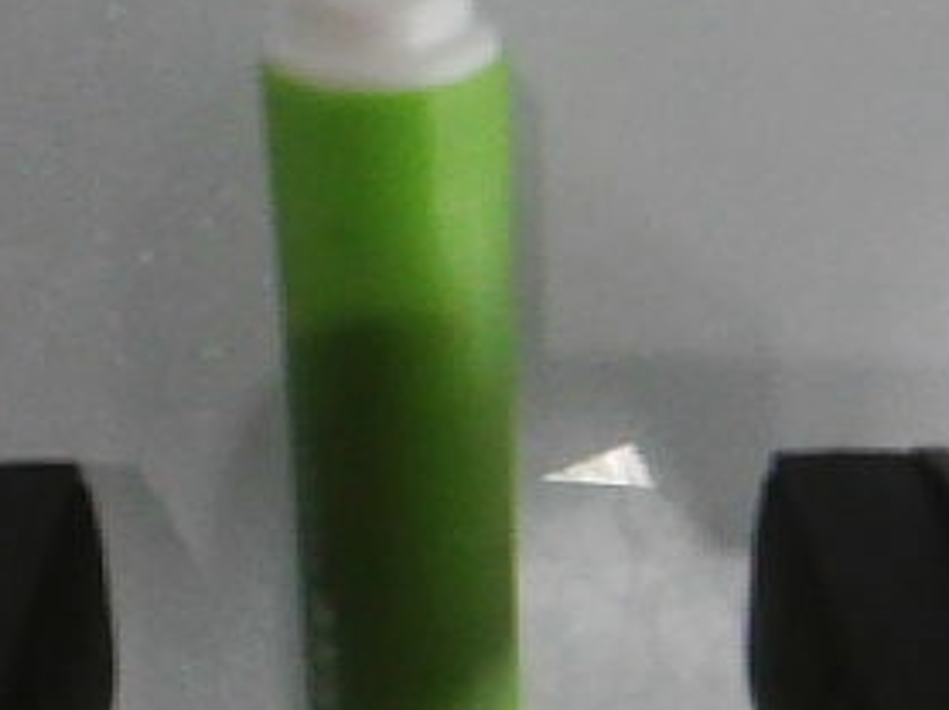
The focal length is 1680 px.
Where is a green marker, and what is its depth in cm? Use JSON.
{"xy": [387, 90], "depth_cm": 9.9}
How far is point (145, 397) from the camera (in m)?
0.120
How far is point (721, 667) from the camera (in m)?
0.129
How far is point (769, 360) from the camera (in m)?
0.121
